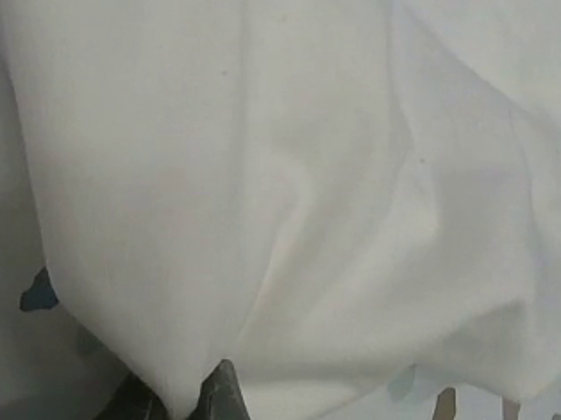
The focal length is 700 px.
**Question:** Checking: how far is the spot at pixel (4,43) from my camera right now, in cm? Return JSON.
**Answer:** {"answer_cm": 12.2}

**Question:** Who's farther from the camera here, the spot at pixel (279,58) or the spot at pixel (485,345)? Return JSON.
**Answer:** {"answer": "spot at pixel (485,345)"}

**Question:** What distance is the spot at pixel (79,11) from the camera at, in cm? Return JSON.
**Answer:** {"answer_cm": 12.6}

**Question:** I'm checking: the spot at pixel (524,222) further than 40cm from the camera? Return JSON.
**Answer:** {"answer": false}

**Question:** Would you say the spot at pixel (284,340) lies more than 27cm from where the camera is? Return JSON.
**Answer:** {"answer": false}

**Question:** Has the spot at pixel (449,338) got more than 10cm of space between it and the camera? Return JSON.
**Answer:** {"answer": true}

